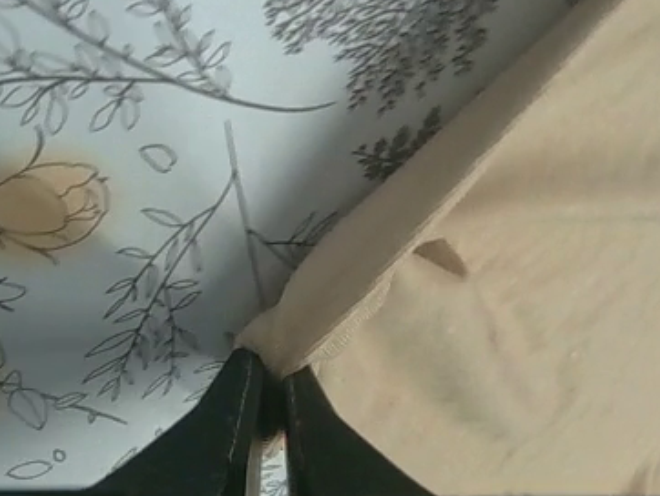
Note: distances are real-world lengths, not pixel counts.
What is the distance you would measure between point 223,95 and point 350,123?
30 millimetres

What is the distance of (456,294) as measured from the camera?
190mm

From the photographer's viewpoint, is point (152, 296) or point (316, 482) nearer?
point (316, 482)

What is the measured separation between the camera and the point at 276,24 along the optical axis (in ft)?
0.39

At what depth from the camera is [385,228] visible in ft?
0.47

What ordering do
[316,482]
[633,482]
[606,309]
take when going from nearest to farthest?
[316,482] < [606,309] < [633,482]

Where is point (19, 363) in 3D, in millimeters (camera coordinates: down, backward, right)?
(21, -123, -56)

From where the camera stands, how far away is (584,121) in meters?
0.18

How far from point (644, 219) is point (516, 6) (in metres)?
0.11

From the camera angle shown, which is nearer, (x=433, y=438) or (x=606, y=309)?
(x=433, y=438)

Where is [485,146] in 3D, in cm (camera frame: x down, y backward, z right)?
(-1.9, -14.2, 3.0)

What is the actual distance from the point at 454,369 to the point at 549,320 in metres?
0.04

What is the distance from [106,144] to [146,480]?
5.6 cm

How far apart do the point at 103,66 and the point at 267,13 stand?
0.03m

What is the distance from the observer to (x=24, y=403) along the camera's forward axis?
0.13 meters

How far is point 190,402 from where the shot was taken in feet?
0.51

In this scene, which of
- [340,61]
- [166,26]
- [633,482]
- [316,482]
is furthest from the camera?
[633,482]

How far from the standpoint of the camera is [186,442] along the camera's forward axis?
0.09 m

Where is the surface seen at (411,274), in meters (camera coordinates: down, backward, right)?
(0.006, -0.171, 0.019)

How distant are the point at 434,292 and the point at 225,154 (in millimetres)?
77

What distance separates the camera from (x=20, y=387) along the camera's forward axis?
126 millimetres

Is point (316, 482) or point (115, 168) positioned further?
point (115, 168)

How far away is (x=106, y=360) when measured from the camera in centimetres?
13.5
